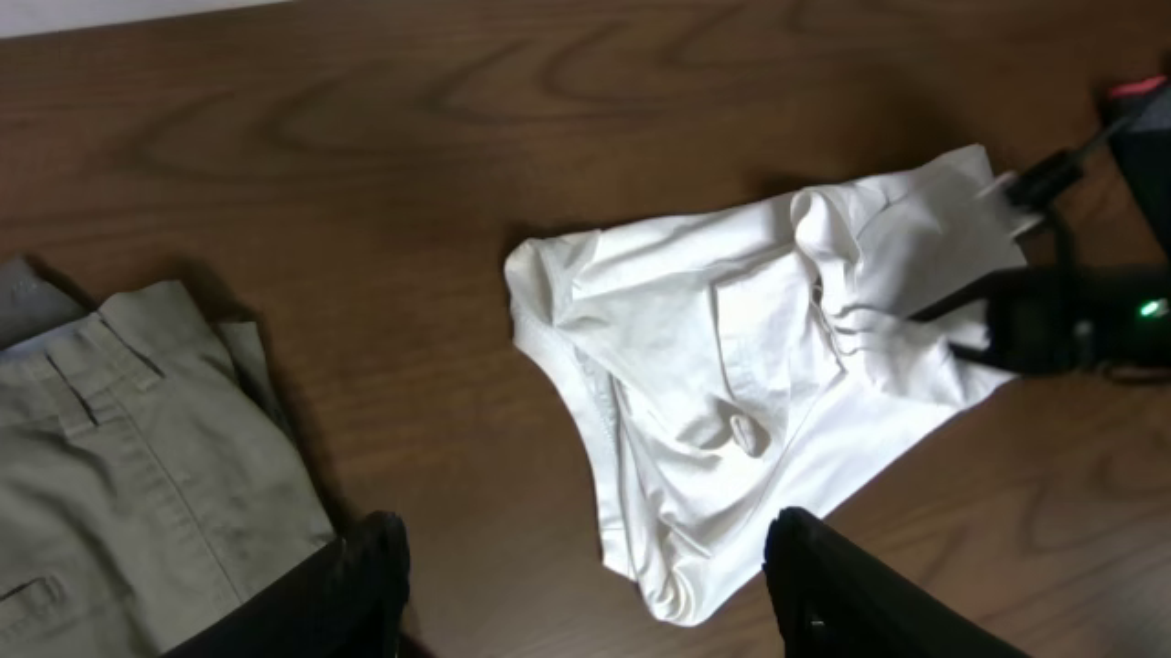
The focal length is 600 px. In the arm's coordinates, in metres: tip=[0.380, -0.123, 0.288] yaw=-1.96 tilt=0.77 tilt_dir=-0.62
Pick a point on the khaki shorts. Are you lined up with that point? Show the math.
Khaki shorts: pixel (127, 456)
Going straight down, the gripper lands at: (482, 513)
Gap right in the picture ≈ -0.167 m
Gap up in the picture ≈ 0.025 m
Picture right, in the arm's axes = (cos(yaw), sin(yaw)) = (cos(-1.96), sin(-1.96)) = (-0.379, -0.925)
Picture up, in the arm's axes = (-sin(yaw), cos(yaw)) = (0.925, -0.379)
Move = gap right * picture right + gap up * picture up = -0.167 * (-0.379, -0.925) + 0.025 * (0.925, -0.379) = (0.086, 0.145) m
New position = tip + move = (0.380, -0.123) + (0.086, 0.145) = (0.466, 0.022) m
Length of the move = sqrt(0.086^2 + 0.145^2) = 0.169 m
Lined up (within 0.02 m)? 0.169 >= 0.02, so no
